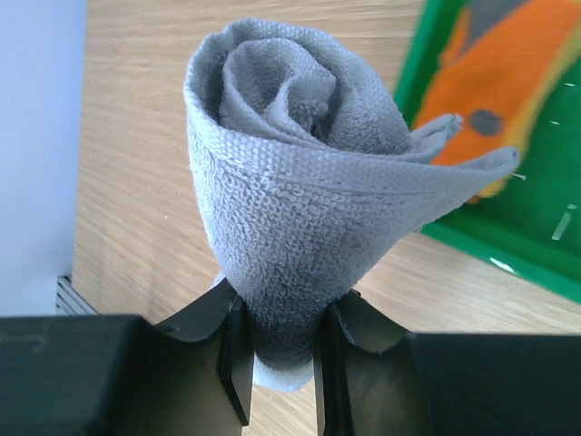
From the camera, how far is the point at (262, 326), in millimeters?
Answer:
Maybe 103 millimeters.
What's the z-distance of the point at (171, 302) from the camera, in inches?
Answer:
Its depth is about 22.0 inches.
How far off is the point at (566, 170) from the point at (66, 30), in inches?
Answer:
I get 33.7 inches.
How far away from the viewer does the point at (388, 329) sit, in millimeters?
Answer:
I'd estimate 74 millimeters.
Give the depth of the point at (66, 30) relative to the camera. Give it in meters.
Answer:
I'd say 0.702 meters.
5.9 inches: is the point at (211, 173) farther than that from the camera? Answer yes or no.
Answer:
no
